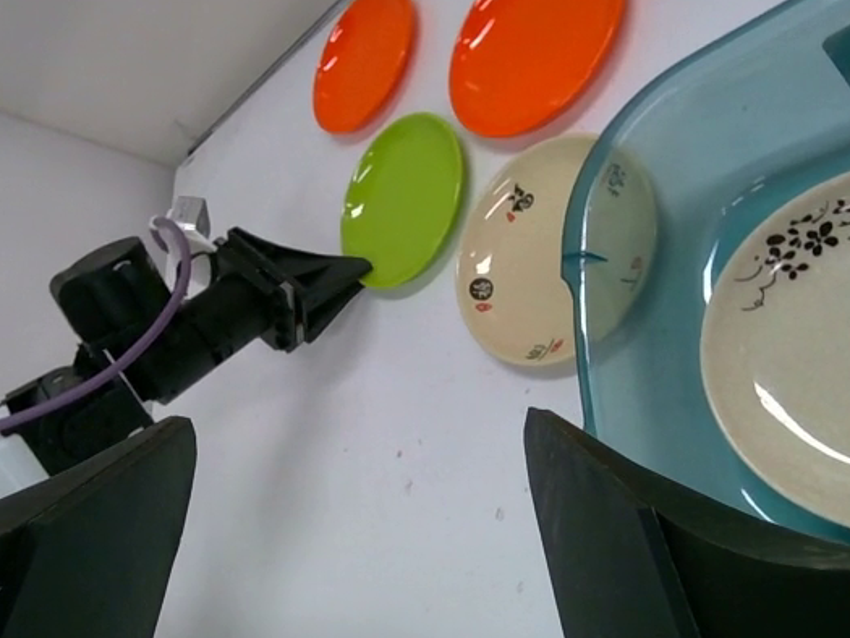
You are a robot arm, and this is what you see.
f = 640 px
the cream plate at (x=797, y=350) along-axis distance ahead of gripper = 8.9 cm
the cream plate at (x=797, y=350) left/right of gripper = Right
